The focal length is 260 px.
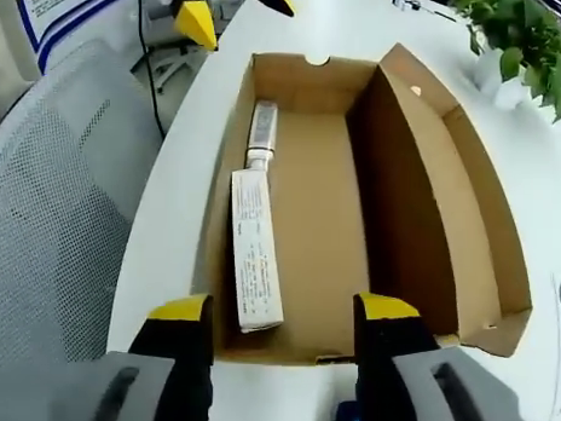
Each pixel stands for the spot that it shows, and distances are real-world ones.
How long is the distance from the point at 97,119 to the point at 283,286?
0.27 meters

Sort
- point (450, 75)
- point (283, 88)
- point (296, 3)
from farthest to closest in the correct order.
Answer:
point (296, 3) > point (450, 75) > point (283, 88)

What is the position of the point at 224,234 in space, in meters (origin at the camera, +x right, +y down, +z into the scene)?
(-0.039, 0.017, 0.177)

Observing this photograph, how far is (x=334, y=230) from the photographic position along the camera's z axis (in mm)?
241

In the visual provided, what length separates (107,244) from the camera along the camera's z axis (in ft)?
0.79

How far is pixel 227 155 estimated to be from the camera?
0.19m

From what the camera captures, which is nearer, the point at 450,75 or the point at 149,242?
the point at 149,242

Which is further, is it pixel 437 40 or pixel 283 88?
pixel 437 40

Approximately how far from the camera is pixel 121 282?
209mm

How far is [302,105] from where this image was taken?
308 millimetres

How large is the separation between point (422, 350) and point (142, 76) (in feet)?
7.46

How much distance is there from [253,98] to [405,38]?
54.4 cm

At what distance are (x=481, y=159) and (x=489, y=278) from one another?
157 millimetres

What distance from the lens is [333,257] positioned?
0.23m

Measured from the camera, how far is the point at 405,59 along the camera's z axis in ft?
0.80

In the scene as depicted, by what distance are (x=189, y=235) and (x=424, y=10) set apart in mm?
1301

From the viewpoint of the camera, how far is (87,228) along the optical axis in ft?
0.72

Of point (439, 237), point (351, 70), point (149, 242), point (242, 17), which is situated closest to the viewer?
point (439, 237)

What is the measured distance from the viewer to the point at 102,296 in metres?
0.22

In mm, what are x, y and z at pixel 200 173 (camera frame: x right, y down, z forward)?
(-90, -40, 273)

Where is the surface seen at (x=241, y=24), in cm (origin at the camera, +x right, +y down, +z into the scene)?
(-9.8, -44.7, 49.4)

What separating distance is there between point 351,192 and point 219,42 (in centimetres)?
42.7

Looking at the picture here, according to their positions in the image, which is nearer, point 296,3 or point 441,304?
point 441,304
